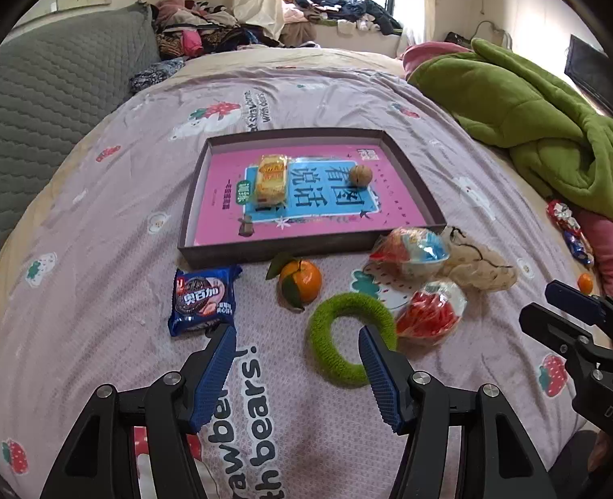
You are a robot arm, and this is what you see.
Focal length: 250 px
How far does the camera sit from point <372, 317>? Use mm.
198
what is distance of point <365, 460> to the camera
Use mm.
134
Looking at this photo, what's the depth of point <279, 117>? Use mm.
449
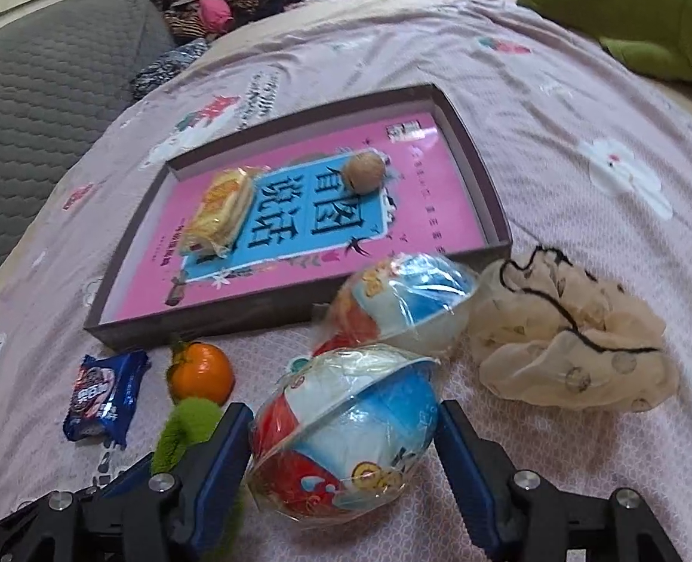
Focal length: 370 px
How far does the camera sit from point <405, 530>? Use mm.
120
what is distance of point <327, 415> to the camera
Use mm.
94
Looking at this photo, what's the depth of point <557, 95>? Use mm.
296
